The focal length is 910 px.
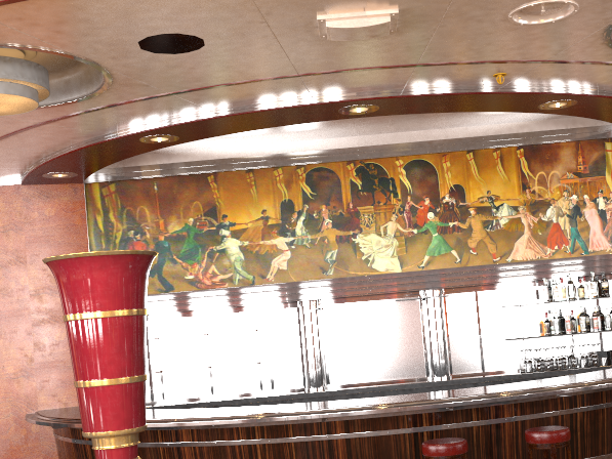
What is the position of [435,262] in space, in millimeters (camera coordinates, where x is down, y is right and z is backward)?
(378, 1469, -10264)

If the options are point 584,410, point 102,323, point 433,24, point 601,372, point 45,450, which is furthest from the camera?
point 45,450

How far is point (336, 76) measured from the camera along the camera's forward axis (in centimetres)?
708

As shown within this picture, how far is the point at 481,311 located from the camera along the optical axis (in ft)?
34.0

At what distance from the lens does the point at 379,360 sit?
409 inches

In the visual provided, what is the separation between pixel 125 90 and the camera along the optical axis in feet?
23.1

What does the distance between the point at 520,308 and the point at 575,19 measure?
487 centimetres

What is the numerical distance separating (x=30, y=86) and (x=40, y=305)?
4316 mm

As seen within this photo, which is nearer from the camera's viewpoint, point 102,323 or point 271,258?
point 102,323

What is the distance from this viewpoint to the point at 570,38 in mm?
6526

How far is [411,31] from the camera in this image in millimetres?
6110

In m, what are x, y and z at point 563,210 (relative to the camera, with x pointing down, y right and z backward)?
(-0.22, 2.93, -10.23)

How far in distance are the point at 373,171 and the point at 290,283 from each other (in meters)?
1.59

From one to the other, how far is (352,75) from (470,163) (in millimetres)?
3633

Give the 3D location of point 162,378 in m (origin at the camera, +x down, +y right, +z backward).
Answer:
(1.72, -1.65, -10.51)

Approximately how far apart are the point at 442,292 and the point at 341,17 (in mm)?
5189

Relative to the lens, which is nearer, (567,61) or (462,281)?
(567,61)

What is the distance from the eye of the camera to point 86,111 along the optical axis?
755 centimetres

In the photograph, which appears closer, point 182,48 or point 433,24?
point 433,24

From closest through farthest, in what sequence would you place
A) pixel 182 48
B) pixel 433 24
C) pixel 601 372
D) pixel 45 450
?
1. pixel 433 24
2. pixel 182 48
3. pixel 601 372
4. pixel 45 450

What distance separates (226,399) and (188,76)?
4.49 m

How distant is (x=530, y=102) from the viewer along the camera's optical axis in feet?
26.9

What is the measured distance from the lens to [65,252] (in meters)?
10.4
